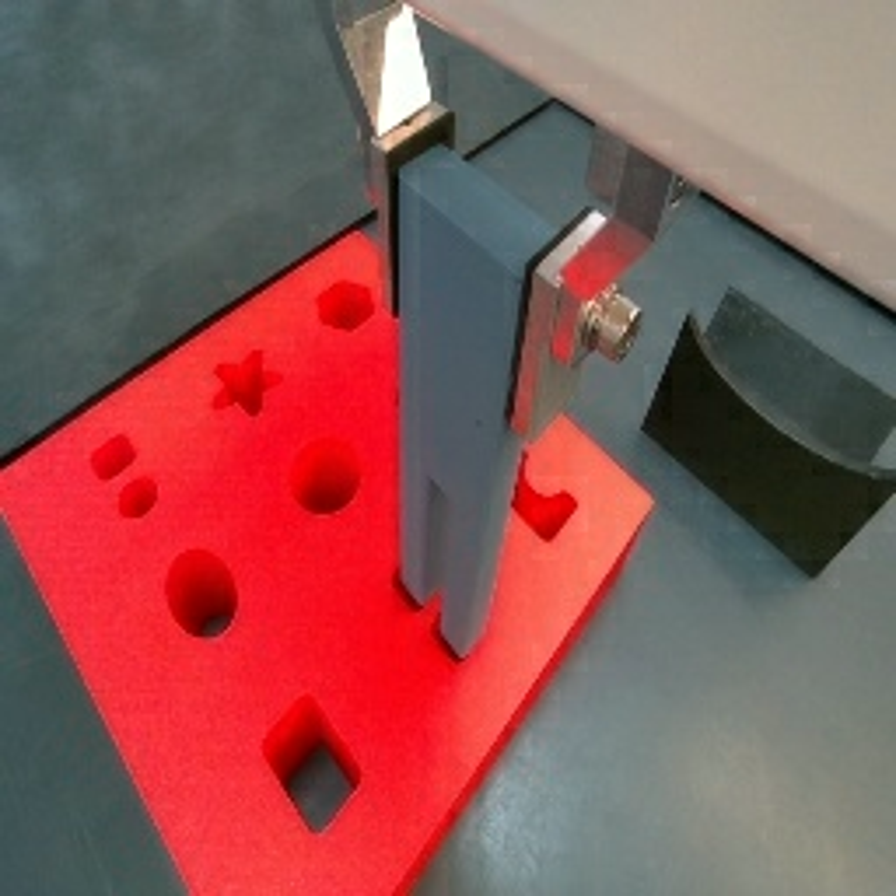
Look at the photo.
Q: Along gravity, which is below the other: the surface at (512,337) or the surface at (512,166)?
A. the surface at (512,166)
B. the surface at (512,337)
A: A.
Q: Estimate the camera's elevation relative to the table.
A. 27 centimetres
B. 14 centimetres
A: A.
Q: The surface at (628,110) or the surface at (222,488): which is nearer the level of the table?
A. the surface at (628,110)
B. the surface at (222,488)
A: B.
